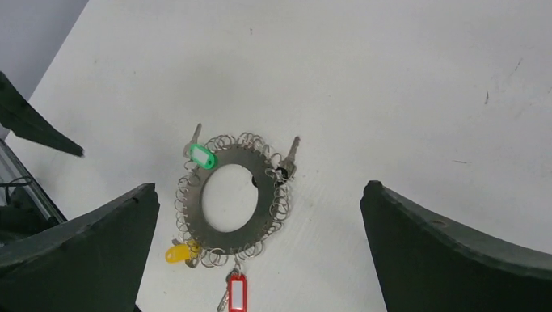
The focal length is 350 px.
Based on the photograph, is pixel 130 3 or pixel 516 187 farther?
pixel 130 3

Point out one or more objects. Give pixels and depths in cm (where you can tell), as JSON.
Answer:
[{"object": "red key", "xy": [237, 295], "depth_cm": 40.0}, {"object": "yellow key", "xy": [179, 253], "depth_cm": 44.8}, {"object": "dark key", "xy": [289, 160], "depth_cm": 42.1}, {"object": "green key", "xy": [200, 155], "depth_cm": 47.4}, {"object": "keyring", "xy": [265, 208]}]

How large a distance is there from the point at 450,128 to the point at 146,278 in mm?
415

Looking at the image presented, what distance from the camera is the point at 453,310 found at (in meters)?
0.08

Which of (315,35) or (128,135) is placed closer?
(315,35)

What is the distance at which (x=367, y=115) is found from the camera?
395mm

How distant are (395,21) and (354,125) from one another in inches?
5.36

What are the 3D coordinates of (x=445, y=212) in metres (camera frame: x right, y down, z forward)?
(0.159, 0.053, 0.334)

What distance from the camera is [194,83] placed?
1.745 ft

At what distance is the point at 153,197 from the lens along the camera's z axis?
0.14 meters

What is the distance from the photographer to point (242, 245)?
41.6 cm

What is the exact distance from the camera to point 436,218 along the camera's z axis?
10.4 cm

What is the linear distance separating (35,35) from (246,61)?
580 millimetres

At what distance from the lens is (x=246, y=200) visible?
0.43 meters

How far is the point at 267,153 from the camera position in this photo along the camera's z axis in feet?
1.44

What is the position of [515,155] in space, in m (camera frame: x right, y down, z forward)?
(0.217, 0.000, 0.323)

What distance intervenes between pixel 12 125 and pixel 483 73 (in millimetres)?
446

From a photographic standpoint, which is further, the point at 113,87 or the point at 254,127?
the point at 113,87
